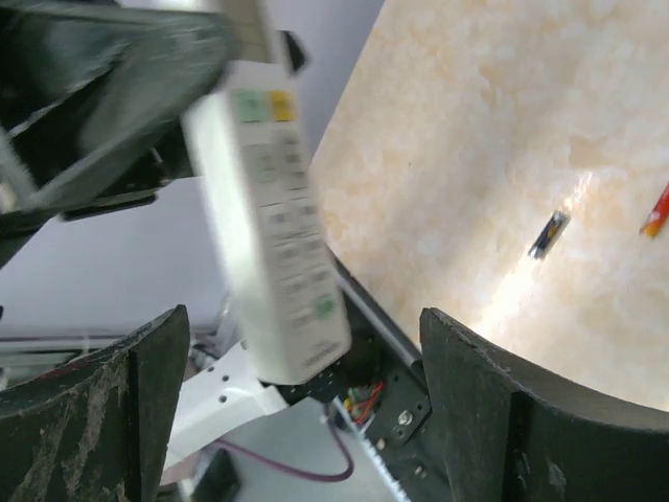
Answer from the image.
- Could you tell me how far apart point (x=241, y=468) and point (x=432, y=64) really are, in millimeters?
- Approximately 641 mm
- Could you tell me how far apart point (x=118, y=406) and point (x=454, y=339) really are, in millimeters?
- Approximately 79 mm
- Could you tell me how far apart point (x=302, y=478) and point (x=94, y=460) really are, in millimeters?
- Approximately 574 mm
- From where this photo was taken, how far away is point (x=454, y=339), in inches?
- Approximately 4.6 in
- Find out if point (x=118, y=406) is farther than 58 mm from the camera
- Yes
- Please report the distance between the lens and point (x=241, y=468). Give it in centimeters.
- Approximately 70.9 cm
